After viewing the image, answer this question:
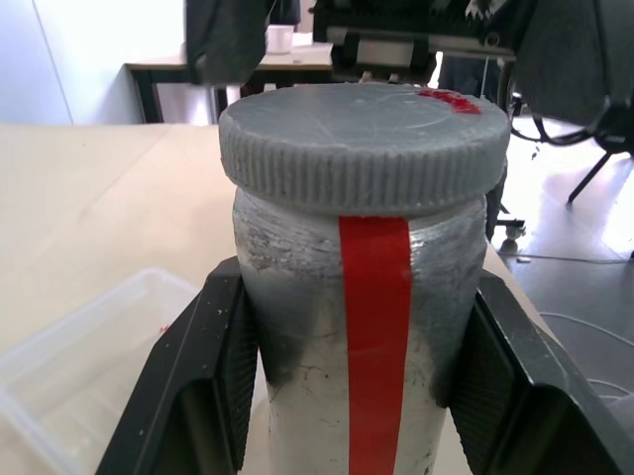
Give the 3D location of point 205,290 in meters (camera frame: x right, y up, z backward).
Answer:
(-0.021, -0.010, -0.073)

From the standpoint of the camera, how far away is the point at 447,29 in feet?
0.416

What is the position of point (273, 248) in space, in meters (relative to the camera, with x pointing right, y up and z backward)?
(-0.007, -0.002, -0.061)

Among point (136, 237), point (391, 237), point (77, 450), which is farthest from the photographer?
point (136, 237)

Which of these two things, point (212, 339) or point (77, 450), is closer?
point (212, 339)

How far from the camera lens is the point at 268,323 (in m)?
0.069

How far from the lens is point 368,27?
131 millimetres

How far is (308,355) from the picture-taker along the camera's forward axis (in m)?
0.066

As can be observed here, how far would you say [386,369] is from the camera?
6.5cm

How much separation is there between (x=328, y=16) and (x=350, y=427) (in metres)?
0.124

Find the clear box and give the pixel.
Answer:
(68, 346)

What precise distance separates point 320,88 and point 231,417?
0.212 ft

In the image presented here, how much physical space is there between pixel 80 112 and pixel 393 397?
3.161 feet

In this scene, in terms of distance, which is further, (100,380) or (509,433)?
(100,380)

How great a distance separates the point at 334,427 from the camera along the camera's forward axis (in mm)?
72

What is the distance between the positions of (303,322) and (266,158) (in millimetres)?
27

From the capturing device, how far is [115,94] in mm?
896

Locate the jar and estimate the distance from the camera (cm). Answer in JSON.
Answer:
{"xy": [355, 346], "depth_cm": 6.3}

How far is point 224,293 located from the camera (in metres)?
0.072
